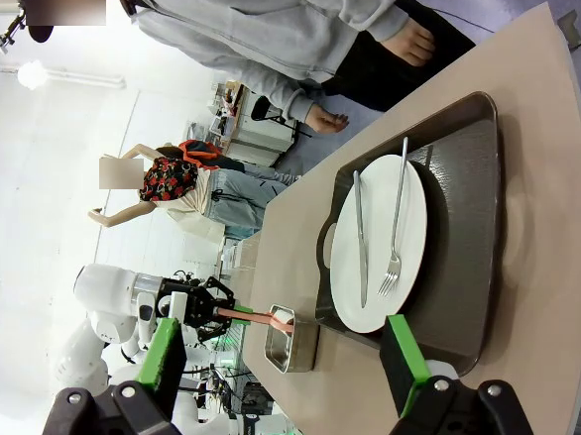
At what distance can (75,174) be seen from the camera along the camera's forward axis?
147.86 inches

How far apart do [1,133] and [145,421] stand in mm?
5030

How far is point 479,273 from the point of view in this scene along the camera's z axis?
31.9 centimetres

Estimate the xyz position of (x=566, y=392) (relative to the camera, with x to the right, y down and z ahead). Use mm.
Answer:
(212, 132, 192)

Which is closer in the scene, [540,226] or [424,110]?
[540,226]

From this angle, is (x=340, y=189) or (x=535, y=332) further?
(x=340, y=189)

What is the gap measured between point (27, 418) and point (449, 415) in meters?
5.310

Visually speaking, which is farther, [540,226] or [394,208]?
[394,208]

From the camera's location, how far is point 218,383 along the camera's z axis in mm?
2273

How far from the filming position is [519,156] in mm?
299

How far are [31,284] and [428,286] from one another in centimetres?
454.4

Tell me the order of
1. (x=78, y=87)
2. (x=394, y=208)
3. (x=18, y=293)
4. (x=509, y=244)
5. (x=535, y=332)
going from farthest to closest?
(x=78, y=87) → (x=18, y=293) → (x=394, y=208) → (x=509, y=244) → (x=535, y=332)

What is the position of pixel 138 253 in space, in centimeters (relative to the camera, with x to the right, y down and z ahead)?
(-179.2, 41.1, 396.8)

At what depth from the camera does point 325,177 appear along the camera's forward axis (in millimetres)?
811

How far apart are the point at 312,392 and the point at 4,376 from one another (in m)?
4.790

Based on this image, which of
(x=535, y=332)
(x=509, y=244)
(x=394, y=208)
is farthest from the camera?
(x=394, y=208)

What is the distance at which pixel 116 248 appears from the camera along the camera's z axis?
3.880 meters

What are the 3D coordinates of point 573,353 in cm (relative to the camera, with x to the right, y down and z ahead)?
(21.7, 10.1, 19.9)

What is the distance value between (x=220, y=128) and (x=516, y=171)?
3.989 meters

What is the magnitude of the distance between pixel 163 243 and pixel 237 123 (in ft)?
5.428

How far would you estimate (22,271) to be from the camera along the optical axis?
343.9cm

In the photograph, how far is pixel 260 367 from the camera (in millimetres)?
984

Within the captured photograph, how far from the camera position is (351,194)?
59.6 cm
